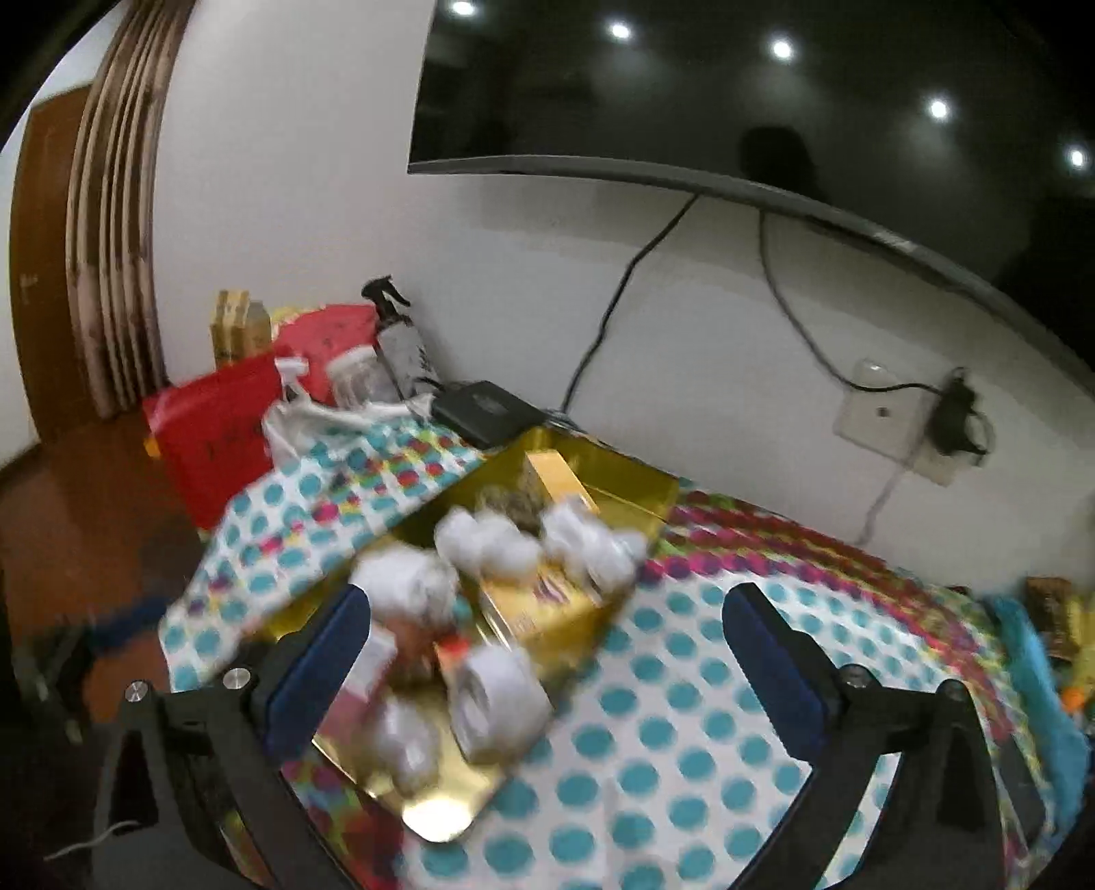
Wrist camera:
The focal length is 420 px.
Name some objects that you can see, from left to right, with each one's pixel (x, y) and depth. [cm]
1. red gift bag: [207, 431]; 33.2 cm
2. yellow box: [218, 329]; 40.8 cm
3. white plastic bag: [293, 425]; 41.3 cm
4. red gift bag: [319, 337]; 52.8 cm
5. spray bottle: [400, 346]; 52.2 cm
6. yellow box: [547, 474]; 34.1 cm
7. yellow box: [552, 617]; 24.6 cm
8. gold tray: [627, 492]; 39.8 cm
9. white wall socket: [890, 424]; 32.6 cm

